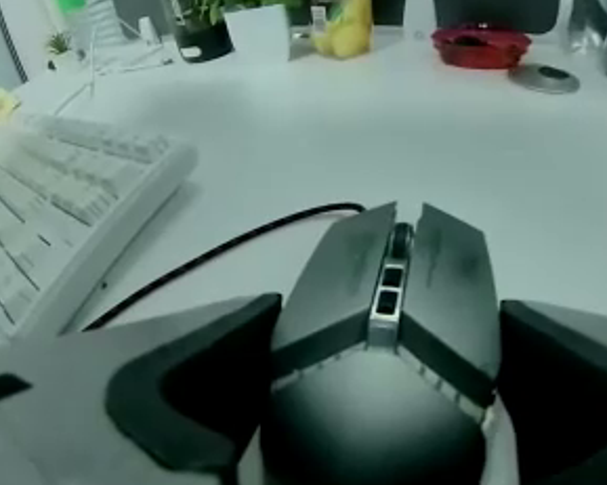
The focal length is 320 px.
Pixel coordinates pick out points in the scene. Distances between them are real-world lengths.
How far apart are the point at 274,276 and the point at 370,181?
0.238 ft

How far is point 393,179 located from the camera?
0.168m

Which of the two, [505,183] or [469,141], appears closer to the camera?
[505,183]

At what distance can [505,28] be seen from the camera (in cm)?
24.0

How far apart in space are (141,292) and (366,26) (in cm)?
30.5

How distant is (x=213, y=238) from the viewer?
17.3 centimetres

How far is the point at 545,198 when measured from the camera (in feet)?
0.428

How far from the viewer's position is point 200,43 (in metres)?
0.365

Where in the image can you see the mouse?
[377,360]

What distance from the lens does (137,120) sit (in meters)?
0.300

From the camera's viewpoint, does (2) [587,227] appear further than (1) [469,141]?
No

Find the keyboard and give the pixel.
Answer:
[59,194]

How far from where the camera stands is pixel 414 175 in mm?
166

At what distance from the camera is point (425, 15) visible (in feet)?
0.895

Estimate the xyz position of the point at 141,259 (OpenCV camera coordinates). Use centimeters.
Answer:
(-8.6, 1.2, 17.5)

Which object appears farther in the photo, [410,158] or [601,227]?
[410,158]

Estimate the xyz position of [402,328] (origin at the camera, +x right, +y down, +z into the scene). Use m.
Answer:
(0.026, 0.025, 0.090)

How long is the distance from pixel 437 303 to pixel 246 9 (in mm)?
331

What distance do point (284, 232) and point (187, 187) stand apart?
3.21 inches
